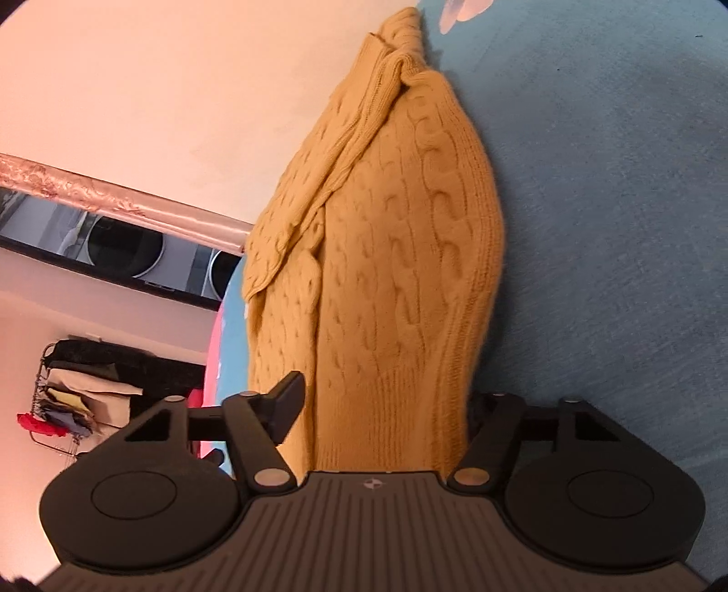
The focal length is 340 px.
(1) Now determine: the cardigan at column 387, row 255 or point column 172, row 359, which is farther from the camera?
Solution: point column 172, row 359
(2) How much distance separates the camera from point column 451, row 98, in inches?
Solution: ~7.4 in
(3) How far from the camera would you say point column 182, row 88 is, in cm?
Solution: ~43.2 cm
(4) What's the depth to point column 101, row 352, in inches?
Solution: ~52.6 in
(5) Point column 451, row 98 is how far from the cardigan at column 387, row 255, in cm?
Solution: ~11.4 cm
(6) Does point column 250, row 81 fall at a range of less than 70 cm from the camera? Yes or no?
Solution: yes
